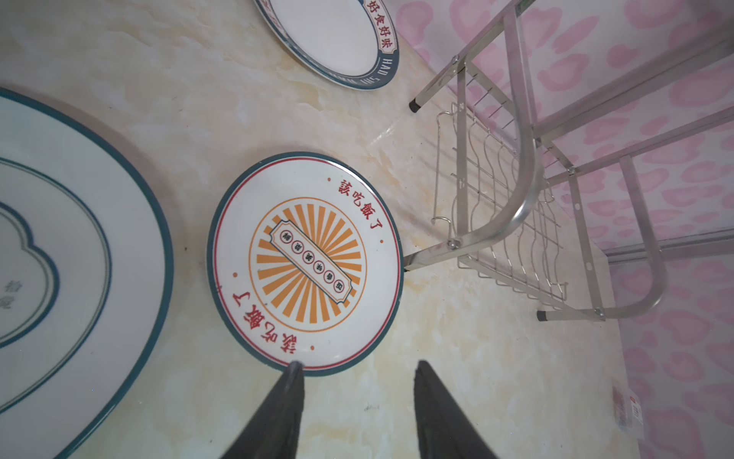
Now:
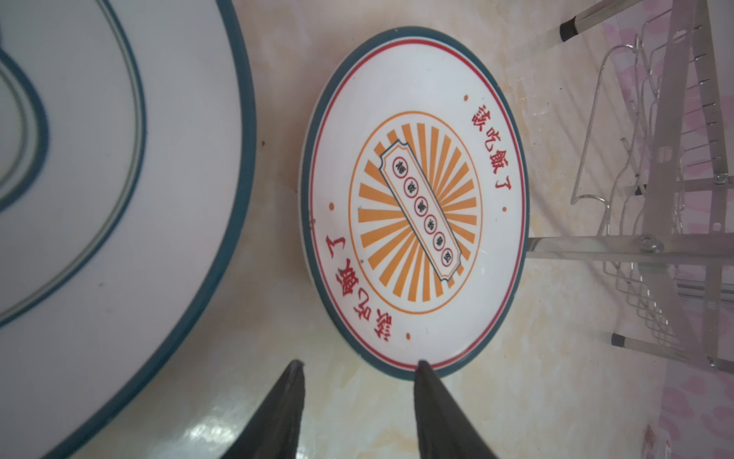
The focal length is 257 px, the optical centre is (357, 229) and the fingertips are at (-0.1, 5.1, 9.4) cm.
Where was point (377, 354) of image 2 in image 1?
[285, 364]
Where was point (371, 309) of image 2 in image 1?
[277, 334]
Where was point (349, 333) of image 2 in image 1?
[258, 353]
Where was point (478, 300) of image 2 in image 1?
[371, 310]
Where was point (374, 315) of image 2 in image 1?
[281, 338]
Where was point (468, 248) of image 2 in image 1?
[357, 275]
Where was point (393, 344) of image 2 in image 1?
[299, 355]
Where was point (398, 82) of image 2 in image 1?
[273, 186]
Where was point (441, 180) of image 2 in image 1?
[322, 235]
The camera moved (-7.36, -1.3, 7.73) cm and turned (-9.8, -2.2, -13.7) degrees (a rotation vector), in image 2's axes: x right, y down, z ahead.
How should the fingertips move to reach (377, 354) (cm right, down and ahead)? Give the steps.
Match in image 1: (285, 364)
Lens distortion: small
Without the rotation = (285, 364) rotated by (9.8, 2.2, 13.7) degrees = (277, 294)
Parallax in x = 277 - 377 = -100 px
Pixels from centre = 277 - 357 = -80 px
Depth = (focal length * move right - pixels from centre * move ahead) / parallax = (257 * (-7.36) - (-80) * 7.73) / (-100) = (-1891.52 - (-618.4)) / (-100) = -1273.12 / (-100) = 12.7 cm
Right of the camera: about 1.0 cm
Down from the camera: about 5.8 cm
From the fingertips = (right, down, depth) - fingertips = (1.0, 5.8, 12.7) - (-0.1, 5.1, 9.4) = (1.1, 0.7, 3.3) cm
If I closed now, would that point be between the fingertips? no
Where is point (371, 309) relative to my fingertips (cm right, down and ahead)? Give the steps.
Match in image 1: (277, 334)
Lens distortion: small
Without the rotation = (277, 334) rotated by (9.8, 2.2, 13.7) degrees = (275, 266)
Parallax in x = 275 - 371 = -96 px
Pixels from centre = 275 - 357 = -82 px
Depth = (focal length * move right - pixels from centre * move ahead) / parallax = (257 * (-7.36) - (-82) * 7.73) / (-96) = (-1891.52 - (-633.86)) / (-96) = -1257.66 / (-96) = 13.1 cm
Right of the camera: about 0.7 cm
Down from the camera: about 3.8 cm
From the fingertips = (right, down, depth) - fingertips = (0.7, 3.8, 13.1) - (-0.1, 5.1, 9.4) = (0.8, -1.3, 3.7) cm
If I closed now, would that point be between the fingertips? no
